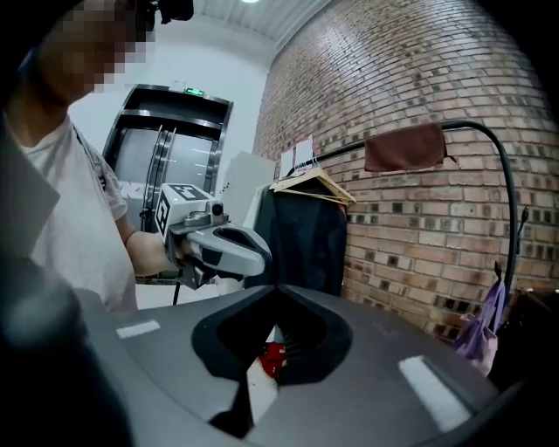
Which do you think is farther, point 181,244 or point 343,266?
point 343,266

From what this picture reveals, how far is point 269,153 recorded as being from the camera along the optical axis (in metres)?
1.645

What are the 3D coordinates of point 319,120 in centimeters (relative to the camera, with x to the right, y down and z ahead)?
(32.8, -83.9, 92.0)

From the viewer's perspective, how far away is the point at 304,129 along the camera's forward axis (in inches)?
42.15

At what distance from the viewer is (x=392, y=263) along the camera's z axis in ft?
1.583

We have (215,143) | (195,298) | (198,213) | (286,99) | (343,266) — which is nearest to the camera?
(198,213)

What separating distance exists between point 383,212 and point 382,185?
13.6 cm

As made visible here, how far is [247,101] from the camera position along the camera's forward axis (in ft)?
7.093

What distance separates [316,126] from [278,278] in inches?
45.71

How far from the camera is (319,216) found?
640 mm

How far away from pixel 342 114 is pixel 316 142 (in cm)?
28.9

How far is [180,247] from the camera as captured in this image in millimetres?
152

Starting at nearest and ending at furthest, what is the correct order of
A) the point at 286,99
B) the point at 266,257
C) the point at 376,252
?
the point at 266,257, the point at 376,252, the point at 286,99

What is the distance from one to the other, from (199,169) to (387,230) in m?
2.602

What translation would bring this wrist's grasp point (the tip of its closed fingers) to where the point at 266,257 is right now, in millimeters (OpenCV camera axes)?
(-7, -15, 28)

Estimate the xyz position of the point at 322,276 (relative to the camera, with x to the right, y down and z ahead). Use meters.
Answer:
(0.222, 0.283, 0.637)

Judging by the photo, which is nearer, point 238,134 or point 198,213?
point 198,213

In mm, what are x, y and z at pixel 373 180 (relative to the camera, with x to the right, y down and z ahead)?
(486, -215, 587)

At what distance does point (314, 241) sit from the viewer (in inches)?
24.43

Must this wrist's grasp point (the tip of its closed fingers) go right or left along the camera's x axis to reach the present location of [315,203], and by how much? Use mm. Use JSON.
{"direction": "right", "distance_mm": 188}

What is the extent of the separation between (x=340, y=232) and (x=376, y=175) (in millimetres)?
358

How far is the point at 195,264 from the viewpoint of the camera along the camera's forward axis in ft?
0.542

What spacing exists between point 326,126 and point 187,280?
1.190 m

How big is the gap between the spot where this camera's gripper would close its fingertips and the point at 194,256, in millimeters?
115

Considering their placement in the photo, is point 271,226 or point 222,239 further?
point 271,226

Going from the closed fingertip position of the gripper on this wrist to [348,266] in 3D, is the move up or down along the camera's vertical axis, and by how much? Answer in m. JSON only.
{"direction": "down", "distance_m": 0.202}

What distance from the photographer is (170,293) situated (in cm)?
164.0
